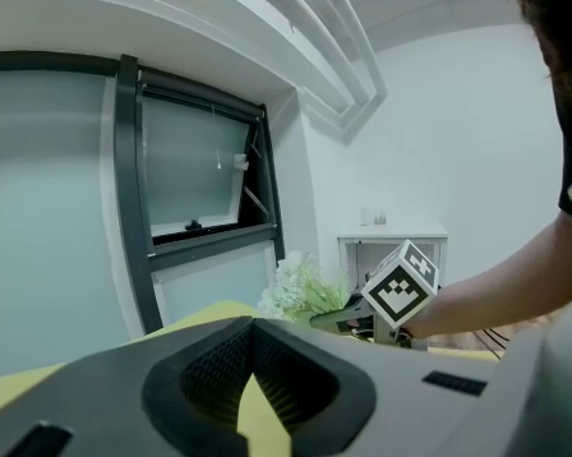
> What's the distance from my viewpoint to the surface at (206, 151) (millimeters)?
1068
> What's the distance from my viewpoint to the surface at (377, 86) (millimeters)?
1425
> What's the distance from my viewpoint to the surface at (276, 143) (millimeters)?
1217
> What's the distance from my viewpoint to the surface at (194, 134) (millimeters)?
969
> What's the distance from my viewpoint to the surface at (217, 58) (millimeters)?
674
